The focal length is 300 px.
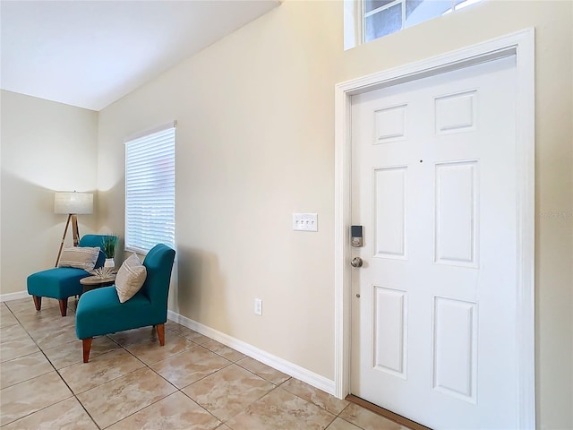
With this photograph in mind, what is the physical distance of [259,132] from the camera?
7.68 ft

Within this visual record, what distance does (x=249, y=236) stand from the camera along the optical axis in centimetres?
243

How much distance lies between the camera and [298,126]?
209 cm

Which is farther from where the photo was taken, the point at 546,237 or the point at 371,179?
the point at 371,179

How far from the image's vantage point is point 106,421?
5.45ft

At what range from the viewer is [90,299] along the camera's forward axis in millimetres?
2490

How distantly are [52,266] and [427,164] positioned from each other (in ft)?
16.4

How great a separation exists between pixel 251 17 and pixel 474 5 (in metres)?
1.58

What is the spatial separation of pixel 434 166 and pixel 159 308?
95.3 inches

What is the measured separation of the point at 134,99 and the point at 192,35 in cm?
165

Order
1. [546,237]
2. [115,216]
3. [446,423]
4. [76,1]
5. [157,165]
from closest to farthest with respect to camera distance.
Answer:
[546,237] → [446,423] → [76,1] → [157,165] → [115,216]

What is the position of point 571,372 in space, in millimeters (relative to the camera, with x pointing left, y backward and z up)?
(-1160, -1206, -639)

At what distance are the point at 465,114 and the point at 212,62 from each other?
2.19m

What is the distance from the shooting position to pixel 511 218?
1380 millimetres

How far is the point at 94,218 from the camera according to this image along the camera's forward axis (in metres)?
4.67

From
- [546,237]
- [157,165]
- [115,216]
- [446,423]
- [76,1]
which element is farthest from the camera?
[115,216]

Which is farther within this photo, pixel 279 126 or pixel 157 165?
pixel 157 165

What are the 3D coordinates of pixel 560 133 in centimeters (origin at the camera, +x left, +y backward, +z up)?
(-113, -122, 33)

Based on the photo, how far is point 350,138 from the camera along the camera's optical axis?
1875 mm

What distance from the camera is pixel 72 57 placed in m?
2.96

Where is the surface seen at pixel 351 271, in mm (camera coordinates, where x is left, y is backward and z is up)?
(-417, -1906, -366)

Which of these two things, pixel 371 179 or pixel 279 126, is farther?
pixel 279 126

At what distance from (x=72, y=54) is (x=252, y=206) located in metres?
2.40
